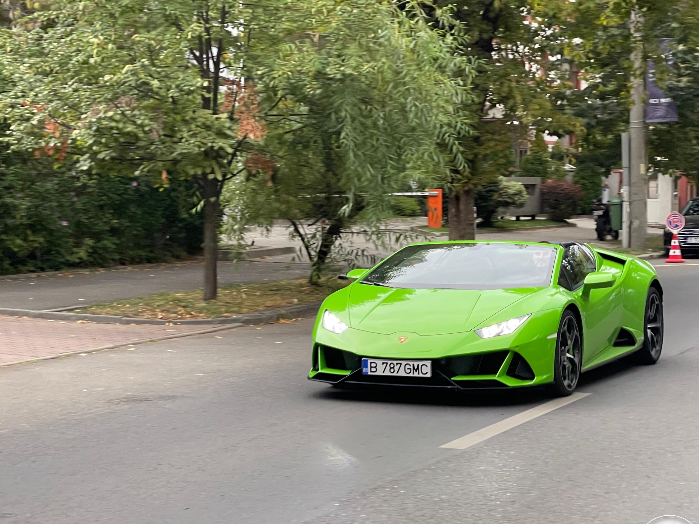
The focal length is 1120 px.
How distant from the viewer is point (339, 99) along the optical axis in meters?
14.0

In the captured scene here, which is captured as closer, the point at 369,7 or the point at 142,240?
the point at 369,7

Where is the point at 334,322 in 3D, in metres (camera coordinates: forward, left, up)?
(8.57, 0.12, -0.46)

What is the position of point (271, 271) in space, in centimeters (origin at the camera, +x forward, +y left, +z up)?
(2095, 147, -18)

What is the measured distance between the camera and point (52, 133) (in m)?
14.1

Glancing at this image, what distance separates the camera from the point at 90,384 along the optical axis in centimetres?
957

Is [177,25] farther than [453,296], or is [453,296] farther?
[177,25]

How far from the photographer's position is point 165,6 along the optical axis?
13309 millimetres

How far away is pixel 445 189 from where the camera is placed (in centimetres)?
1787

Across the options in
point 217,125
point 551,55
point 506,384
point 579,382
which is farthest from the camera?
point 551,55

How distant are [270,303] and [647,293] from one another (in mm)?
6436

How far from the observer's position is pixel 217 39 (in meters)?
14.2

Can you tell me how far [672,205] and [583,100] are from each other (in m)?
20.4

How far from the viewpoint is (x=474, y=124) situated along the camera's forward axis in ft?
61.8

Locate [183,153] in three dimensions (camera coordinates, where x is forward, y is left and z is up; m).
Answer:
(13.56, 2.02, 1.32)

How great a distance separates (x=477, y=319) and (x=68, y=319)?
7.64 m

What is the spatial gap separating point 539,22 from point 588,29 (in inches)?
38.7

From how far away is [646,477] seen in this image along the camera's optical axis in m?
6.04

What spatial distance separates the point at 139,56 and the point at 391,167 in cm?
352

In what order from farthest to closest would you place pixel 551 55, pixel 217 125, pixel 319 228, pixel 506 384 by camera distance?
pixel 551 55 > pixel 319 228 > pixel 217 125 > pixel 506 384

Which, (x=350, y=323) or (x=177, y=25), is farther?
(x=177, y=25)

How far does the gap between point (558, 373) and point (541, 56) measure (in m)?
12.9

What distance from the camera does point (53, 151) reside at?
16.1 meters
